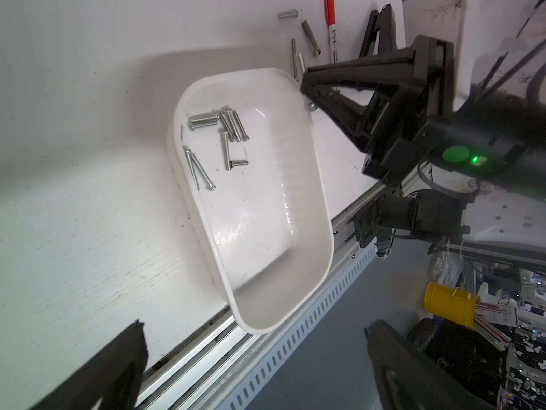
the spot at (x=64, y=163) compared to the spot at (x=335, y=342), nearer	the spot at (x=64, y=163)
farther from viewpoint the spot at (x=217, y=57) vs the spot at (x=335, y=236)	the spot at (x=335, y=236)
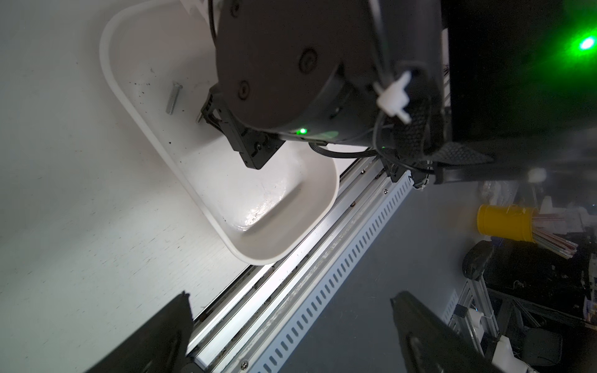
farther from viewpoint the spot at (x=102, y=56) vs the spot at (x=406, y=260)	the spot at (x=406, y=260)
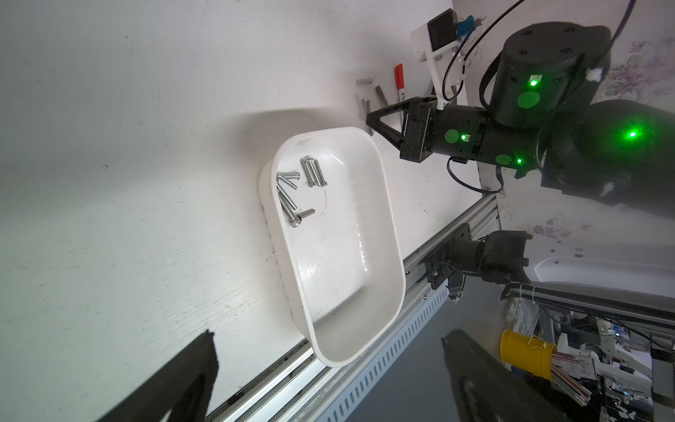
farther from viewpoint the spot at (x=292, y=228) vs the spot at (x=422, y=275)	the spot at (x=422, y=275)
